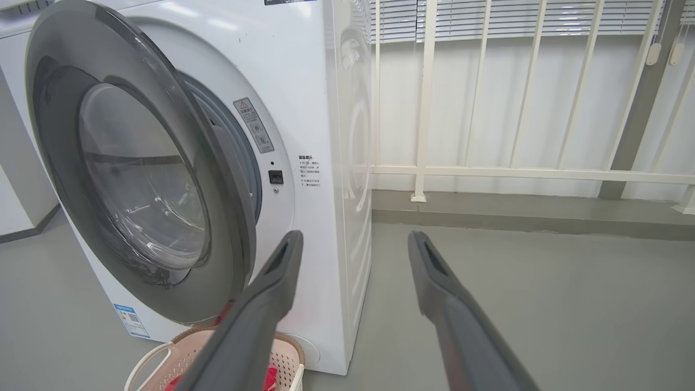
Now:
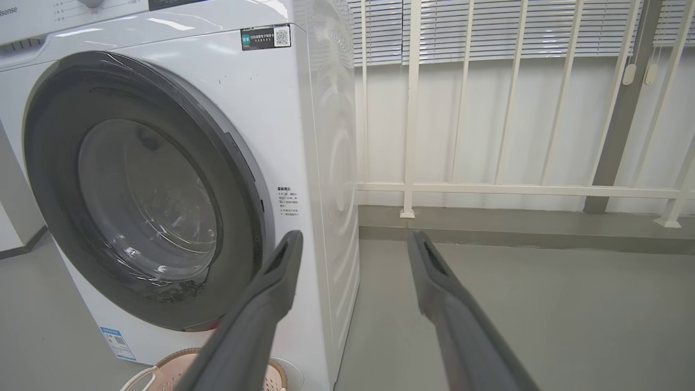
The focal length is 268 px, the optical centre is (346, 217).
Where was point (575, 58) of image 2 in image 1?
[598, 37]
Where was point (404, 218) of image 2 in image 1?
[415, 202]
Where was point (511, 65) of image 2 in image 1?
[530, 44]
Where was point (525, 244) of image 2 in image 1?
[539, 229]
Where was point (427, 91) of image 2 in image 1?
[442, 70]
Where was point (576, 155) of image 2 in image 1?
[594, 138]
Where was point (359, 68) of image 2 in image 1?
[373, 46]
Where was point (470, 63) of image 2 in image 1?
[488, 40]
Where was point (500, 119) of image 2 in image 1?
[517, 100]
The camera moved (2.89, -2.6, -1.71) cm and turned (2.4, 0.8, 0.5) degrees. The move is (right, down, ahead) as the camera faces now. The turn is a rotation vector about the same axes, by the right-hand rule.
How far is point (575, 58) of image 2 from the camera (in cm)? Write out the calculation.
Same point in image 1: (598, 37)
Lens distortion: too large to triangulate
Estimated depth: about 107.8 cm
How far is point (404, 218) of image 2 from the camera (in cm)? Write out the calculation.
Same point in image 1: (415, 202)
Lens distortion: small
With the camera's turn undone = (415, 202) rotated by (-2.4, -0.8, -0.5) degrees = (411, 213)
Disparity in x = 411 - 404 = 7 px, too small to triangulate
Estimated depth: about 136.5 cm
